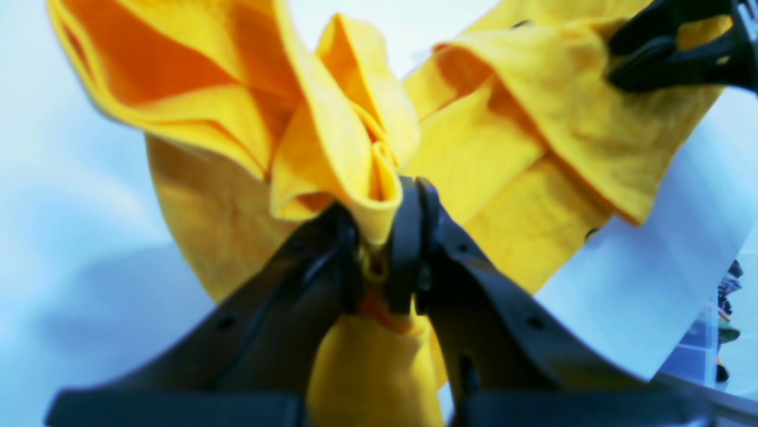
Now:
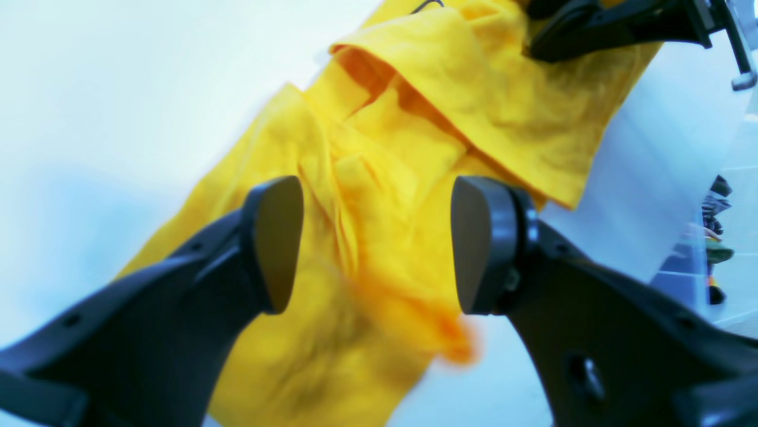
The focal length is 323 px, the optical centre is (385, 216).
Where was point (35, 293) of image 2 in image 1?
[109, 215]
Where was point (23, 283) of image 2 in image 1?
[100, 203]
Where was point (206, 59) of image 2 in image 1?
[315, 33]
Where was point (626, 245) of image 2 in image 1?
[675, 269]
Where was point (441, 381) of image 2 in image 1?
hidden
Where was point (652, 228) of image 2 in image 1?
[701, 258]
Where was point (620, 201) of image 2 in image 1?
[671, 227]
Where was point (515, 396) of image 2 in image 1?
hidden
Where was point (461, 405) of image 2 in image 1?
hidden
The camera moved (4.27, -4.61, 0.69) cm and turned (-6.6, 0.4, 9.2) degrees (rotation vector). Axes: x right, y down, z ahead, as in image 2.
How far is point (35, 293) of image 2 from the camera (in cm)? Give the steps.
Match in image 1: (109, 215)
Lens distortion: too large to triangulate
Estimated depth ≈ 20.6 cm
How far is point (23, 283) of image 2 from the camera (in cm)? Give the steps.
Match in image 1: (100, 203)
Lens distortion: too large to triangulate
Estimated depth ≈ 20.5 cm
